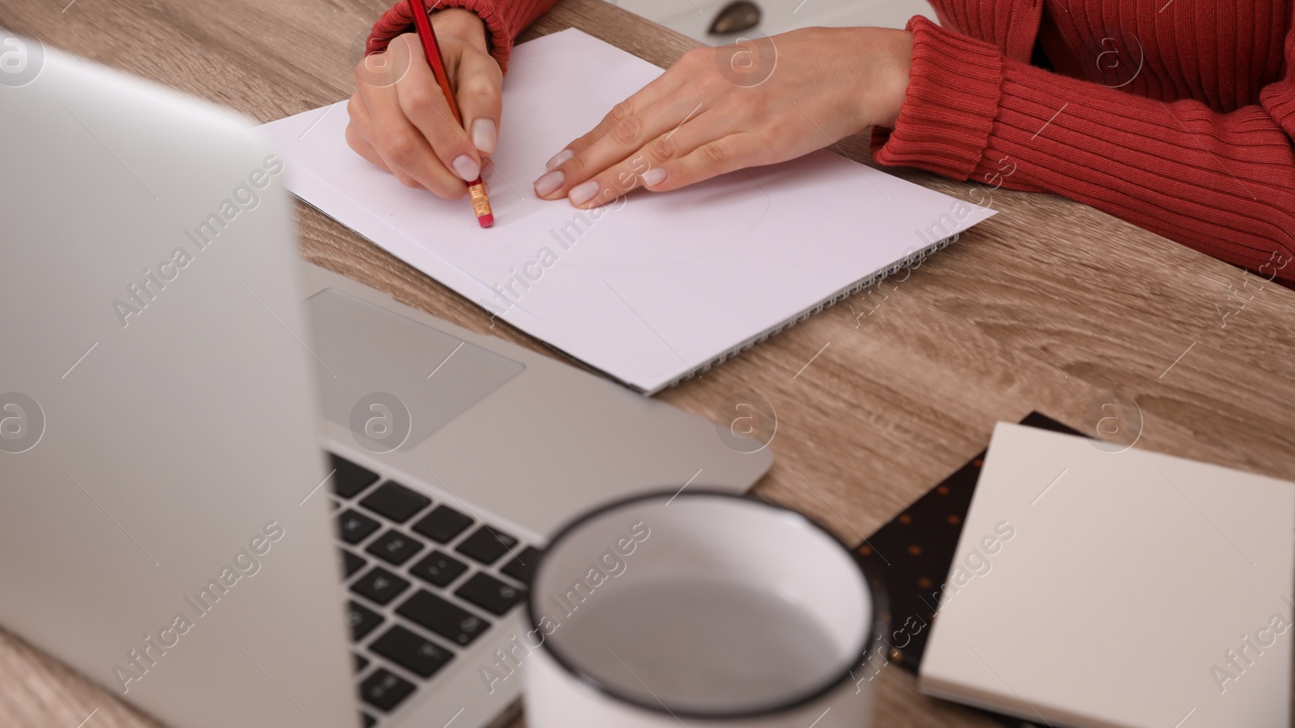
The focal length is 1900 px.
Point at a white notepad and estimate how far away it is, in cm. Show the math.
Pixel: (631, 247)
Edge pixels: (285, 183), (982, 218)
Size in the image = √((982 - 285)² + (218 - 183)²) = 698 px
True size ≈ 30.4 cm
Distance from the camera = focal length · true size / size in the image = 1900 · 30.4 / 698 = 82.8 cm
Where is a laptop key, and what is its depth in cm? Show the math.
Pixel: (443, 617)
Edge pixels: (402, 603), (482, 633)
Size in the image = √((482 - 402)² + (633 - 603)²) = 85 px
True size ≈ 2.8 cm
Distance from the camera = focal length · true size / size in the image = 1900 · 2.8 / 85 = 62.6 cm
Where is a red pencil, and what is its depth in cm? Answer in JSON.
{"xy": [419, 8], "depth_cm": 89.0}
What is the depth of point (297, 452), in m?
0.556
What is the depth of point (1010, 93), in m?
0.895
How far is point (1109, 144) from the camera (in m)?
0.883
